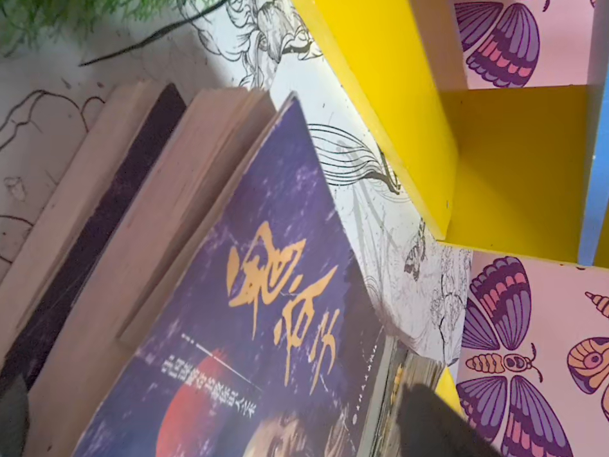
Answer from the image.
Camera distance of pixel (599,422)?
=> 771 millimeters
Based on this photo, what's the distance between pixel (136,270) and the dark portrait book seen at (220,385)?
=> 55 millimeters
need distance pixel (478,268) to pixel (209,405)
=> 817 millimeters
Is it the case that pixel (136,270) lies farther from the camera than the dark portrait book seen at (220,385)?
=> no
Check whether pixel (97,268) lies at a greater depth than pixel (478,268).
=> no
90 millimeters — is pixel (209,405) closer than that to the camera?
=> no
